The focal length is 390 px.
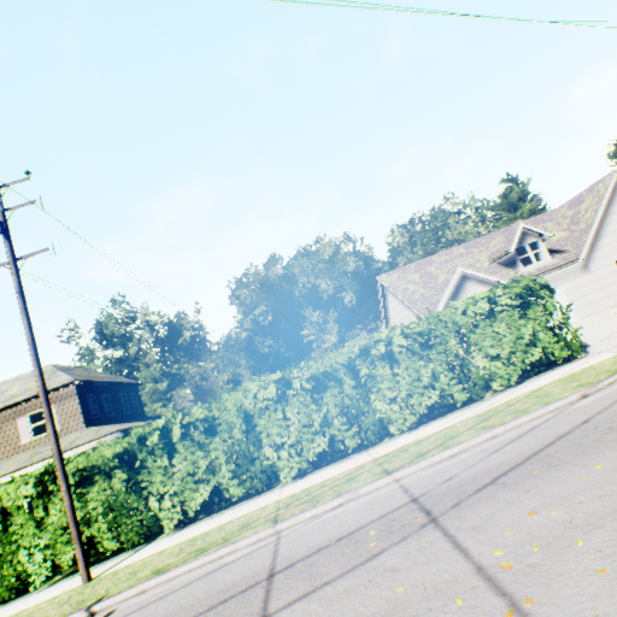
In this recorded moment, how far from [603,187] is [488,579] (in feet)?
96.1

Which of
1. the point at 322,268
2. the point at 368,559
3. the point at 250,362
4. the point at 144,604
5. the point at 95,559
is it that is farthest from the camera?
the point at 322,268

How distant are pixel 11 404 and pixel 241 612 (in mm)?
24785

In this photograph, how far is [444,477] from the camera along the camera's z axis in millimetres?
7581

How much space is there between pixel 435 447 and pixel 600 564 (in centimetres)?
553

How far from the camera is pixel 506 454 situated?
747 centimetres

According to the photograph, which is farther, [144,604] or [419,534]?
[144,604]

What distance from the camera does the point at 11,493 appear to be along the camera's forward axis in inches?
448

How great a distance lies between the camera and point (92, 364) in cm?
7677

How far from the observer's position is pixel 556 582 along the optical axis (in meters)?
3.83

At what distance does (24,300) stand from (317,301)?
191ft

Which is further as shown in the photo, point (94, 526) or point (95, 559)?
point (95, 559)

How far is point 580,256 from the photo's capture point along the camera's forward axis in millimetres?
23886

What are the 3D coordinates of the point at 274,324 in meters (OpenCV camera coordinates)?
(-5.27, 2.45, 58.36)

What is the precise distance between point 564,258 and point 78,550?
27.8 metres

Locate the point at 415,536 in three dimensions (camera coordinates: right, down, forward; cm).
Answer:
(154, 331, 576)

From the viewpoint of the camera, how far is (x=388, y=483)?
8.49 metres

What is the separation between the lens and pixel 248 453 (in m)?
12.1

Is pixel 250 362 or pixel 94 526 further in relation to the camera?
pixel 250 362

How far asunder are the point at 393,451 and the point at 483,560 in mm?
5946

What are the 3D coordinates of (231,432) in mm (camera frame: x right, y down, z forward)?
(-2344, 3754, 11821)

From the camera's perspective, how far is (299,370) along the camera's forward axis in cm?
1253

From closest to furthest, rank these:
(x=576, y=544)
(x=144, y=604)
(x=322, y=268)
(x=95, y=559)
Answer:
(x=576, y=544) → (x=144, y=604) → (x=95, y=559) → (x=322, y=268)
